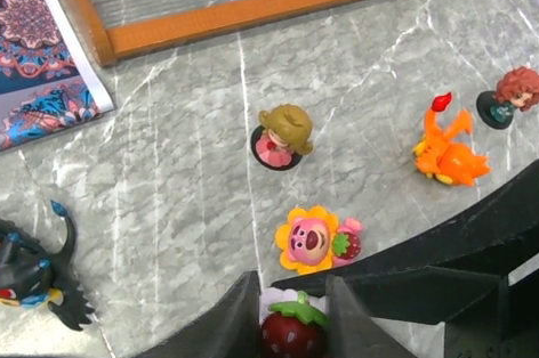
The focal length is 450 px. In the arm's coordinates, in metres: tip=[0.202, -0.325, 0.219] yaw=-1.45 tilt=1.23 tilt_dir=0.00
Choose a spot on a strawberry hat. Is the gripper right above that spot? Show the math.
Strawberry hat: at (294, 349)
Where the gripper would land: (215, 338)
Offset right in the image ~ -0.004 m
Offset up in the image ~ -0.022 m
Image right, in the arm's axes = (cos(yaw), sin(yaw)) = (cos(-1.45), sin(-1.45)) = (0.121, -0.993)
Image up, in the arm's axes = (-sin(yaw), cos(yaw)) = (0.993, 0.121)
Move = offset right * image right + offset up * image up = -0.004 * (0.121, -0.993) + (-0.022) * (0.993, 0.121) = (-0.022, 0.001) m
Target = tip + move = (0.202, -0.325) + (-0.022, 0.001) = (0.180, -0.324) m
Length of the move = sqrt((-0.022)**2 + 0.001**2) = 0.022 m
Lined up (within 0.02 m)? 0.022 >= 0.02, so no
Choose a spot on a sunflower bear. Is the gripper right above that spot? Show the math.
Sunflower bear: at (314, 238)
Where the gripper would land: (215, 338)
Offset right in the image ~ 0.063 m
Offset up in the image ~ 0.074 m
Image right, in the arm's axes = (cos(yaw), sin(yaw)) = (cos(-1.45), sin(-1.45)) = (0.121, -0.993)
Image up, in the arm's axes = (-sin(yaw), cos(yaw)) = (0.993, 0.121)
Move = offset right * image right + offset up * image up = 0.063 * (0.121, -0.993) + 0.074 * (0.993, 0.121) = (0.081, -0.054) m
Target = tip + move = (0.202, -0.325) + (0.081, -0.054) = (0.283, -0.379) m
Length of the move = sqrt(0.081**2 + (-0.054)**2) = 0.097 m
Lined up (within 0.02 m)? 0.097 >= 0.02, so no
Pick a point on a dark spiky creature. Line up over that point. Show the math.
Dark spiky creature: at (25, 275)
Where the gripper would land: (215, 338)
Offset right in the image ~ -0.117 m
Offset up in the image ~ 0.024 m
Image right, in the arm's axes = (cos(yaw), sin(yaw)) = (cos(-1.45), sin(-1.45)) = (0.121, -0.993)
Image up, in the arm's axes = (-sin(yaw), cos(yaw)) = (0.993, 0.121)
Move = offset right * image right + offset up * image up = -0.117 * (0.121, -0.993) + 0.024 * (0.993, 0.121) = (0.010, 0.119) m
Target = tip + move = (0.202, -0.325) + (0.010, 0.119) = (0.212, -0.206) m
Length of the move = sqrt(0.010**2 + 0.119**2) = 0.119 m
Lined up to begin with (within 0.02 m)? 0.119 >= 0.02, so no
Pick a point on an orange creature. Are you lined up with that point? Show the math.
Orange creature: at (449, 155)
Where the gripper would land: (215, 338)
Offset right in the image ~ 0.191 m
Offset up in the image ~ 0.167 m
Image right, in the arm's axes = (cos(yaw), sin(yaw)) = (cos(-1.45), sin(-1.45)) = (0.121, -0.993)
Image up, in the arm's axes = (-sin(yaw), cos(yaw)) = (0.993, 0.121)
Move = offset right * image right + offset up * image up = 0.191 * (0.121, -0.993) + 0.167 * (0.993, 0.121) = (0.189, -0.169) m
Target = tip + move = (0.202, -0.325) + (0.189, -0.169) = (0.391, -0.494) m
Length of the move = sqrt(0.189**2 + (-0.169)**2) = 0.254 m
Lined up (within 0.02 m)? 0.254 >= 0.02, so no
